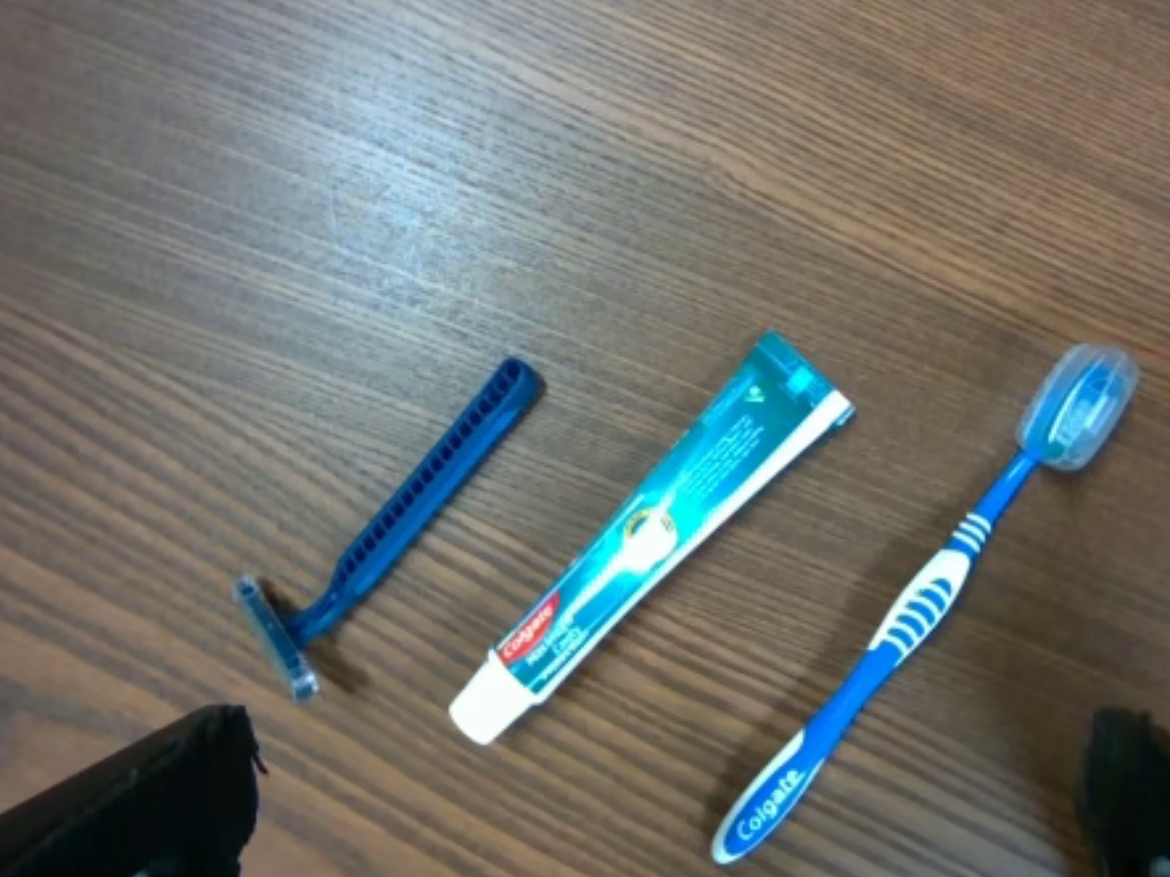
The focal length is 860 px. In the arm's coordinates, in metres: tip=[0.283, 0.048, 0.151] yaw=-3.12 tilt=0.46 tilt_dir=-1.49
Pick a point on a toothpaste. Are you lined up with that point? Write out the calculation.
Toothpaste: at (780, 402)
Where the gripper would land: (680, 567)
Offset right in the picture ≈ 0.028 m
Offset up in the picture ≈ 0.047 m
Picture right, in the arm's axes = (cos(yaw), sin(yaw)) = (cos(-3.12), sin(-3.12)) = (-1.000, -0.022)
Picture up, in the arm's axes = (-sin(yaw), cos(yaw)) = (0.022, -1.000)
Move = offset right × picture right + offset up × picture up = 0.028 × (-1.000, -0.022) + 0.047 × (0.022, -1.000) = (-0.027, -0.048) m
Goal = tip + move = (0.283, 0.048) + (-0.027, -0.048) = (0.256, 0.000) m
Length of the move = √((-0.027)² + (-0.048)²) = 0.055 m
Lined up (within 0.02 m)? 0.055 ≥ 0.02, so no
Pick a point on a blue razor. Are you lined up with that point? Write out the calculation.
Blue razor: at (508, 392)
Where the gripper would land: (680, 567)
Offset right in the picture ≈ -0.051 m
Offset up in the picture ≈ 0.049 m
Picture right, in the arm's axes = (cos(yaw), sin(yaw)) = (cos(-3.12), sin(-3.12)) = (-1.000, -0.022)
Picture up, in the arm's axes = (-sin(yaw), cos(yaw)) = (0.022, -1.000)
Move = offset right × picture right + offset up × picture up = -0.051 × (-1.000, -0.022) + 0.049 × (0.022, -1.000) = (0.052, -0.048) m
Goal = tip + move = (0.283, 0.048) + (0.052, -0.048) = (0.335, 0.000) m
Length of the move = √(0.052² + (-0.048)²) = 0.071 m
Lined up (within 0.02 m)? 0.071 ≥ 0.02, so no
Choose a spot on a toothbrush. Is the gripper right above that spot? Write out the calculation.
Toothbrush: at (1084, 392)
Where the gripper would land: (680, 567)
Offset right in the picture ≈ 0.111 m
Offset up in the picture ≈ 0.051 m
Picture right, in the arm's axes = (cos(yaw), sin(yaw)) = (cos(-3.12), sin(-3.12)) = (-1.000, -0.022)
Picture up, in the arm's axes = (-sin(yaw), cos(yaw)) = (0.022, -1.000)
Move = offset right × picture right + offset up × picture up = 0.111 × (-1.000, -0.022) + 0.051 × (0.022, -1.000) = (-0.110, -0.053) m
Goal = tip + move = (0.283, 0.048) + (-0.110, -0.053) = (0.173, -0.005) m
Length of the move = √((-0.110)² + (-0.053)²) = 0.122 m
Lined up (within 0.02 m)? 0.122 ≥ 0.02, so no
